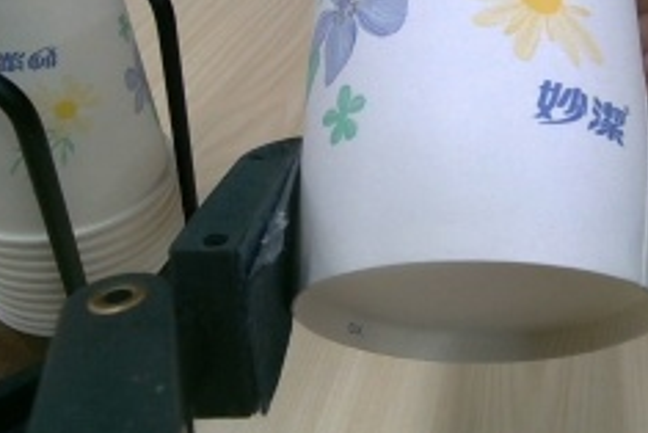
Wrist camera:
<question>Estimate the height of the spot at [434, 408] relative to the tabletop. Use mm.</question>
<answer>0 millimeters</answer>
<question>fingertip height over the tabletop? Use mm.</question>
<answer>142 millimeters</answer>
